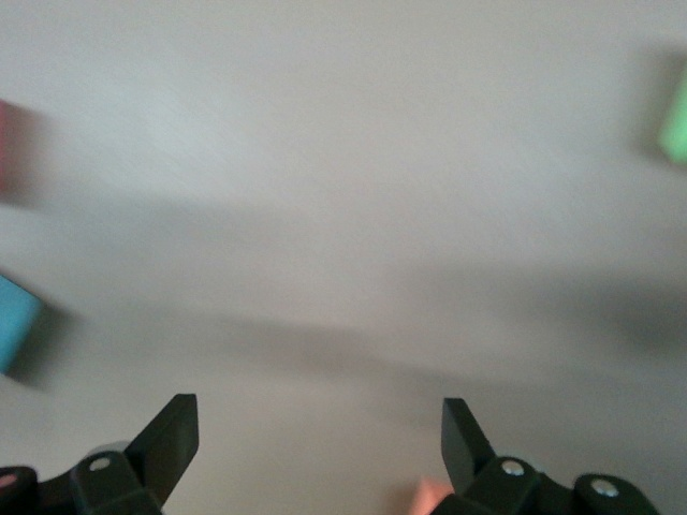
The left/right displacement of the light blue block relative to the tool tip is 0.196 m left.
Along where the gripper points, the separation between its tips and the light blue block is 0.098 m.
